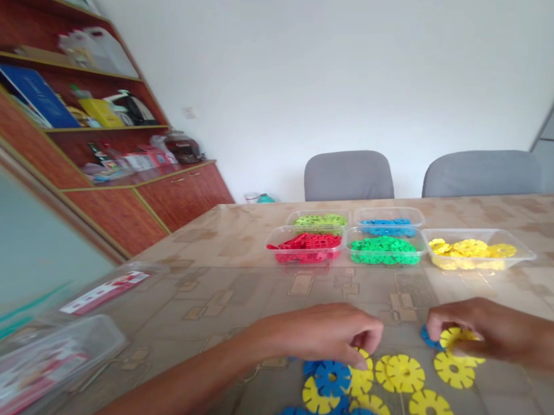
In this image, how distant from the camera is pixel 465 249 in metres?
0.301

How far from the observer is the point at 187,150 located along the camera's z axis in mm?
1844

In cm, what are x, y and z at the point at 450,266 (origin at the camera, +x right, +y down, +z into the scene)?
(30.5, 14.2, 30.0)

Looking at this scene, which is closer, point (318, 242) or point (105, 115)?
point (318, 242)

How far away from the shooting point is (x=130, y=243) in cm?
167.4

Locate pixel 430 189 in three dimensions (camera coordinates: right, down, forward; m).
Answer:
(0.546, -0.091, 0.647)

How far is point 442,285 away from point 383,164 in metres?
0.742

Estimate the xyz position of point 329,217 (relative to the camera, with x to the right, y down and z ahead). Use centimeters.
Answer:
(13.4, 3.5, 53.0)

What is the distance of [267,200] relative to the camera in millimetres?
1960

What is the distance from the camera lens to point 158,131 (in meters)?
1.965

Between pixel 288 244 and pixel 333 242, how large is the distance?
99 millimetres

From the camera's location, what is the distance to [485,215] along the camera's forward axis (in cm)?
43.4

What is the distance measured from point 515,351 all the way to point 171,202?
5.529 ft

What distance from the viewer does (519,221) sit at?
1.226 feet

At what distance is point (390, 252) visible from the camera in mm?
361

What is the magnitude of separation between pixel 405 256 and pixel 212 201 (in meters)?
1.716

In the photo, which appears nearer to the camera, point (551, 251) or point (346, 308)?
point (346, 308)

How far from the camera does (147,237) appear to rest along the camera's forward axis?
1.612 metres

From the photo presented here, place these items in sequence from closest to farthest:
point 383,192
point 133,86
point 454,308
point 454,308 < point 383,192 < point 133,86

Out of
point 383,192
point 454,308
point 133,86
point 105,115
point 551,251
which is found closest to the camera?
point 454,308

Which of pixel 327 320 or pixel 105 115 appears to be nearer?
pixel 327 320

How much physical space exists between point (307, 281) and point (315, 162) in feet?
2.541

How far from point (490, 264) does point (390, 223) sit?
0.764 feet
